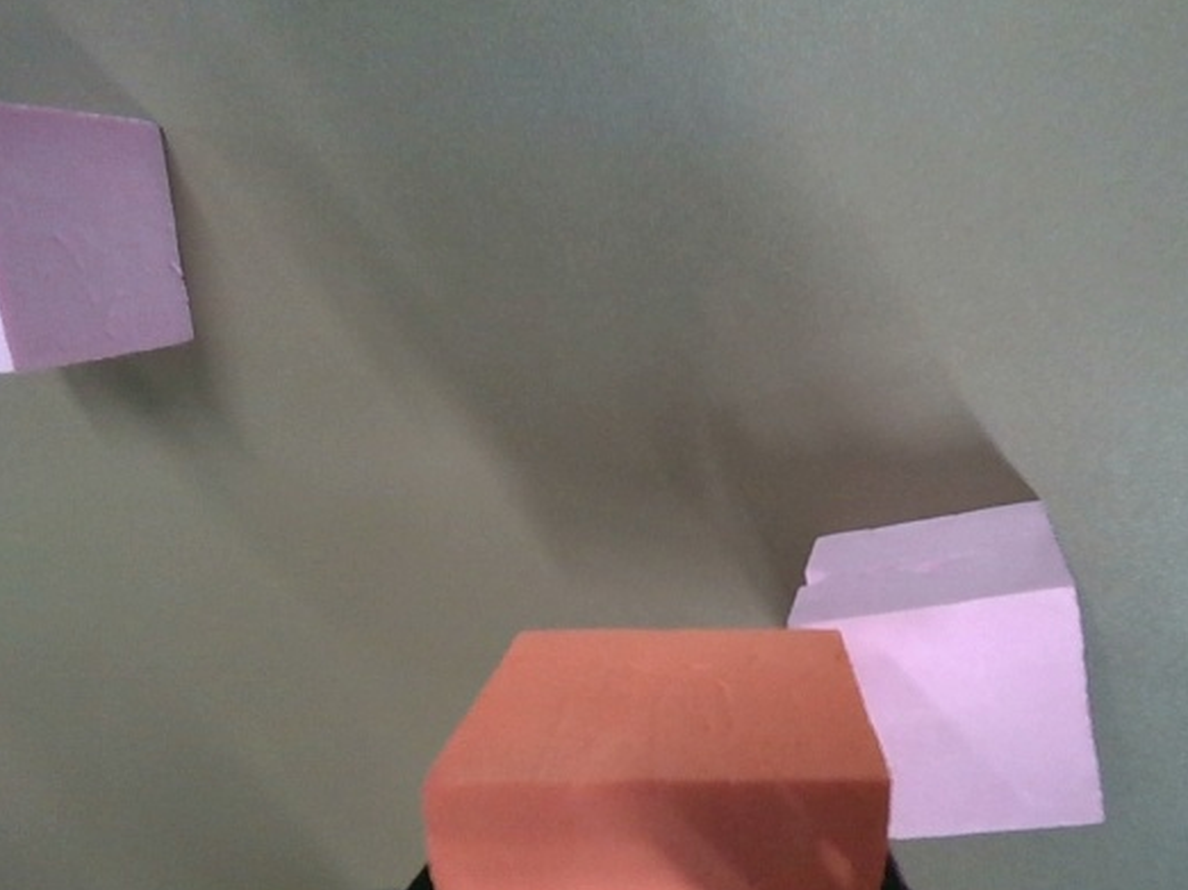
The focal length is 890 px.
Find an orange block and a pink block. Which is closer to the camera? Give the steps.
Orange block: at (658, 804), depth ≈ 11.5 cm
Pink block: at (87, 260), depth ≈ 23.9 cm
Depths: 11.5 < 23.9
Closer to the camera: orange block
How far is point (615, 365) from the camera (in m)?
0.248
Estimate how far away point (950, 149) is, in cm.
21.1
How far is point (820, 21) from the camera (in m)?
0.208
